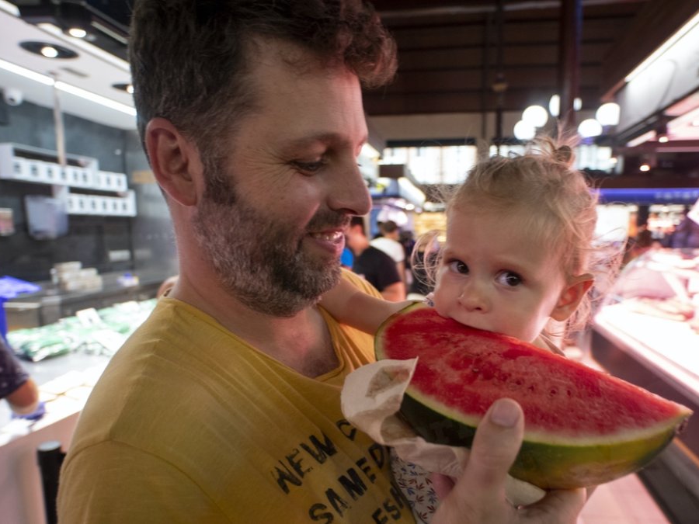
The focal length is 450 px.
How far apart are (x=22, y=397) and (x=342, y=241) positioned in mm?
2226

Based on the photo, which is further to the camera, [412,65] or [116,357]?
[412,65]

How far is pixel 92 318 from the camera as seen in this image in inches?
160

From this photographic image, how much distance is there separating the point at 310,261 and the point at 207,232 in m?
0.26

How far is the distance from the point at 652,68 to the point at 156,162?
7.35 m

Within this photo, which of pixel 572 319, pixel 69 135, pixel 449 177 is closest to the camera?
pixel 572 319

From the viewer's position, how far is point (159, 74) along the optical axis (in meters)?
1.09

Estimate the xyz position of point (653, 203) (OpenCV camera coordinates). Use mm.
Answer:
(8640, -1655, 12142)

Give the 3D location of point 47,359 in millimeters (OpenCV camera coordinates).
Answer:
(-2114, 690, 3351)

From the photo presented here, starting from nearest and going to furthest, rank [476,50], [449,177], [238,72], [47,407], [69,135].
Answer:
[238,72], [449,177], [47,407], [69,135], [476,50]

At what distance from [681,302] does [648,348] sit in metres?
0.68

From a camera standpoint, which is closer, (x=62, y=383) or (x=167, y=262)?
(x=62, y=383)

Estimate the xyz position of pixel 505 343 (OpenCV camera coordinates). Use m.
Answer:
(0.35, 0.18, 0.98)

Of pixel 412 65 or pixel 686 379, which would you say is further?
pixel 412 65

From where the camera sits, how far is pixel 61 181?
21.0ft

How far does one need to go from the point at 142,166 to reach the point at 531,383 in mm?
8435

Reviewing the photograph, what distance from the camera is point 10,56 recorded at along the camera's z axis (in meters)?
4.17

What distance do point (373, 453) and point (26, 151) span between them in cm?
689

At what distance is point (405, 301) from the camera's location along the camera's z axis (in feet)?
4.41

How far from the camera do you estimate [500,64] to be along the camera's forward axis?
7.11 meters

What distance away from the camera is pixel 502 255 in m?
1.09

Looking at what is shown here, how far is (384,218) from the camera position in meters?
11.4

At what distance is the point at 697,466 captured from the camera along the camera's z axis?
200 centimetres
